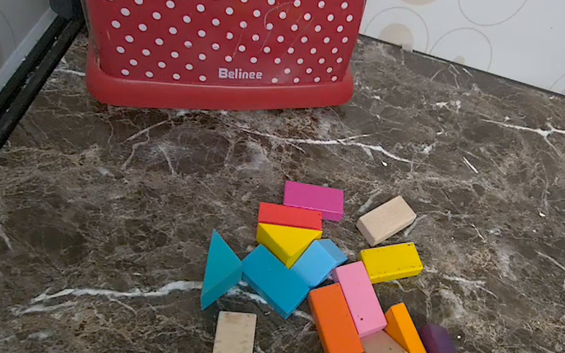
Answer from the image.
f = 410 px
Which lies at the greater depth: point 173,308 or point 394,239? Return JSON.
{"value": "point 394,239"}
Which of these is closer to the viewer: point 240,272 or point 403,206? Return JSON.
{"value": "point 240,272"}
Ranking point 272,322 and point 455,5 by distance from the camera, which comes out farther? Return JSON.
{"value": "point 455,5"}
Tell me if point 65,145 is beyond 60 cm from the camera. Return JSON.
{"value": false}
